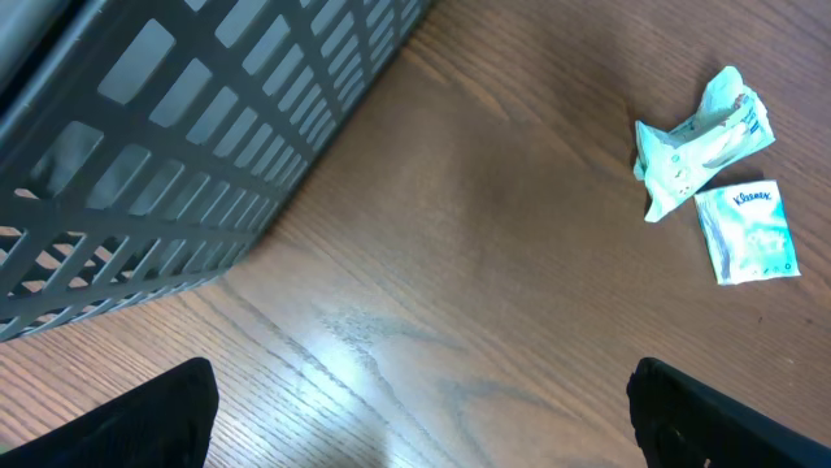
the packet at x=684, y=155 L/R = right
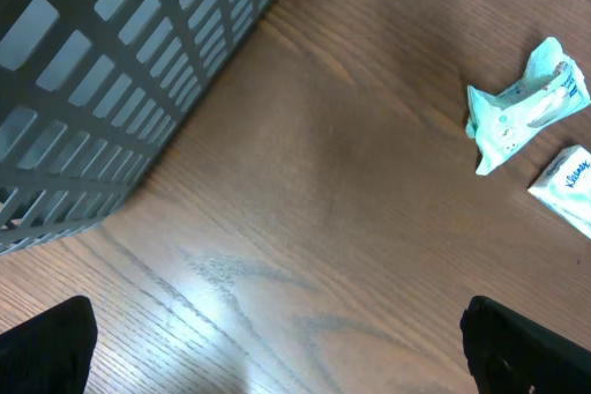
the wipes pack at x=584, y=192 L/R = right
